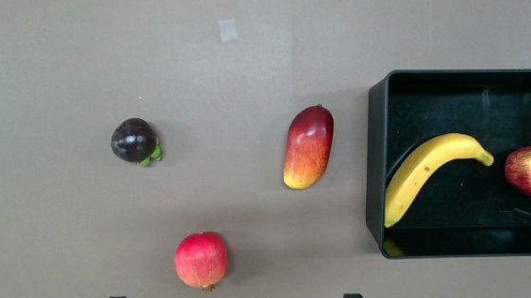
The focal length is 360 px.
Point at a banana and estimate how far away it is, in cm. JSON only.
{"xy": [442, 148], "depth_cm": 51.4}
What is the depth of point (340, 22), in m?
0.526
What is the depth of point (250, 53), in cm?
52.9
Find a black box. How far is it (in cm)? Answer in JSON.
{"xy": [467, 213], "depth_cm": 56.6}
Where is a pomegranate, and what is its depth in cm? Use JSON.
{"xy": [200, 255], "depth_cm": 50.7}
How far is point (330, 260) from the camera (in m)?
0.574
